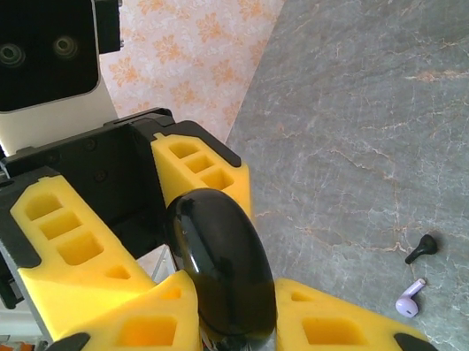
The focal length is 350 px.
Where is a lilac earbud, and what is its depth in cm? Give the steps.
Location: (407, 307)
Endpoints: (404, 315), (413, 283)
Span in the image = √((413 − 404)² + (315 − 283)²) = 33 px
Actual span ≈ 2.7 cm
Distance from the camera = focal length × actual span ÷ span in the image = 350 × 2.7 ÷ 33 = 28.6 cm
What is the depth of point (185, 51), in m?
0.691
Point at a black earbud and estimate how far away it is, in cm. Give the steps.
Location: (426, 247)
Endpoints: (410, 263), (434, 239)
Span in the image = √((434 − 410)² + (263 − 239)²) = 34 px
Actual span ≈ 2.9 cm
Distance from the camera = focal length × actual span ÷ span in the image = 350 × 2.9 ÷ 34 = 29.9 cm
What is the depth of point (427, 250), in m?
0.276
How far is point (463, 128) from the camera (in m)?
0.284
